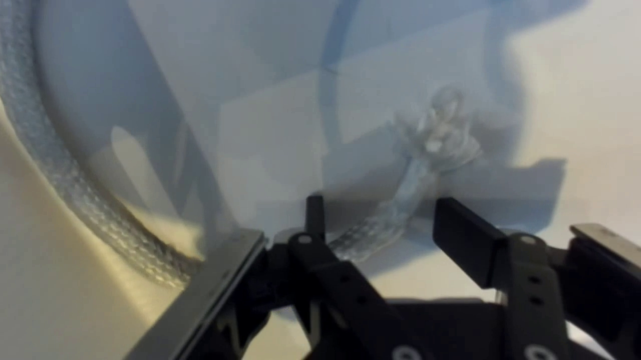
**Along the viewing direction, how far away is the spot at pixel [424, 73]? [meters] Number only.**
0.14

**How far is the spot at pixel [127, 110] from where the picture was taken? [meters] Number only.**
0.15

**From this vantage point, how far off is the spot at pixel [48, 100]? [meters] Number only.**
0.15

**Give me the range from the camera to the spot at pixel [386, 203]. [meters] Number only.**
0.17

